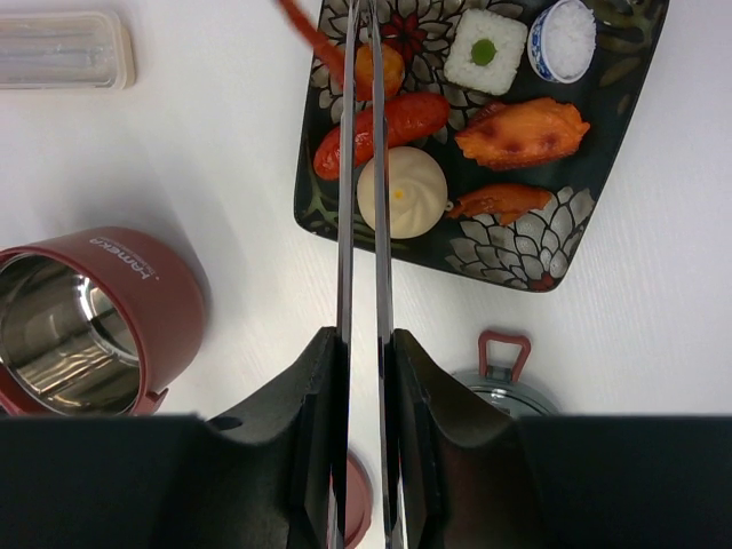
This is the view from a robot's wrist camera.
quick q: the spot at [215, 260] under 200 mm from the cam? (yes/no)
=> No
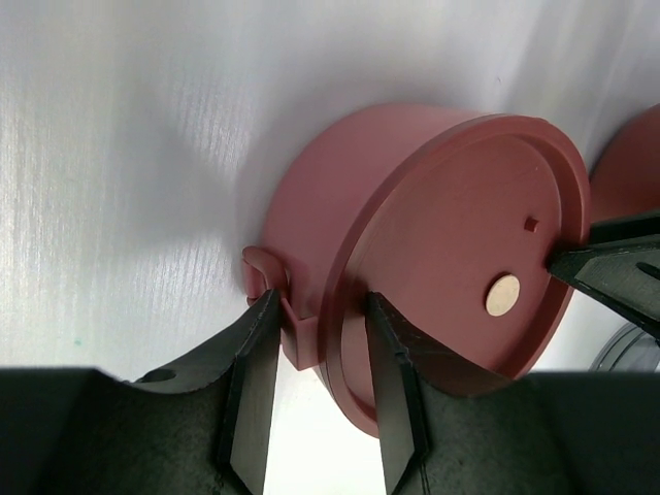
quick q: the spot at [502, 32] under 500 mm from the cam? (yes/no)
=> Yes
